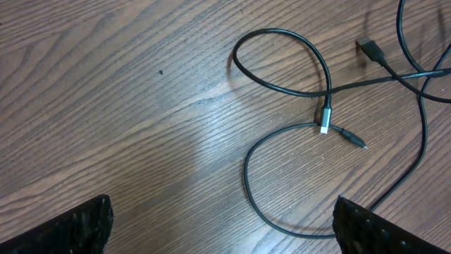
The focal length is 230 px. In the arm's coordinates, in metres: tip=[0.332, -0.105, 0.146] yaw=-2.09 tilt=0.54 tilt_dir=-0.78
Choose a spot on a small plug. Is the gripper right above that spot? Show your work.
Small plug: pixel (348, 135)
Where the gripper would land: (203, 166)
Offset right in the image ~ 0.171 m
Offset up in the image ~ 0.037 m
Image right, in the arm's axes = (cos(yaw), sin(yaw)) = (cos(-2.09), sin(-2.09)) = (-0.496, -0.868)
Image up, in the arm's axes = (-sin(yaw), cos(yaw)) = (0.868, -0.496)
Move = offset right * image right + offset up * image up = 0.171 * (-0.496, -0.868) + 0.037 * (0.868, -0.496) = (-0.053, -0.167) m
Target = tip + move = (0.332, -0.105) + (-0.053, -0.167) = (0.279, -0.272) m
Distance to move = sqrt((-0.053)**2 + (-0.167)**2) = 0.175 m
Lined up (within 0.02 m)? 0.175 >= 0.02, so no
